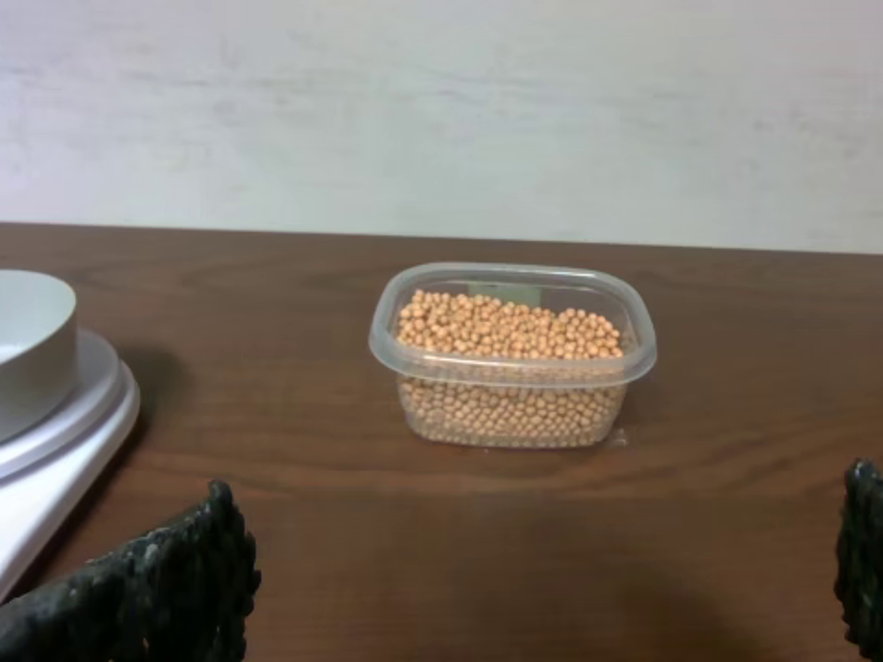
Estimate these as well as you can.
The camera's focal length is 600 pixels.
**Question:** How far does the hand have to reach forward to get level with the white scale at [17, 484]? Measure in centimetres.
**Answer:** Along where the gripper points, the separation between its tips and the white scale at [17, 484] is 14.5 centimetres.

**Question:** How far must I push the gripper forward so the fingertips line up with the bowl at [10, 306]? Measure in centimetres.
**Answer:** The forward distance from the fingertips along the tool axis to the bowl at [10, 306] is 22.3 centimetres.

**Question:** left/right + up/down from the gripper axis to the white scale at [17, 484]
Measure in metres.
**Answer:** The sideways and vertical offset from the gripper's axis to the white scale at [17, 484] is 0.238 metres to the left and 0.108 metres down.

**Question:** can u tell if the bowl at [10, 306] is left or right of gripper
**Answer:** From the hand's current position, the bowl at [10, 306] is to the left.

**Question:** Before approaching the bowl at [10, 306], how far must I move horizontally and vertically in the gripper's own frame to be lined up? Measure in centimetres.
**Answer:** To line the gripper up with the bowl at [10, 306] in its own frame, it should move 28.4 centimetres to the left and 5.1 centimetres down.

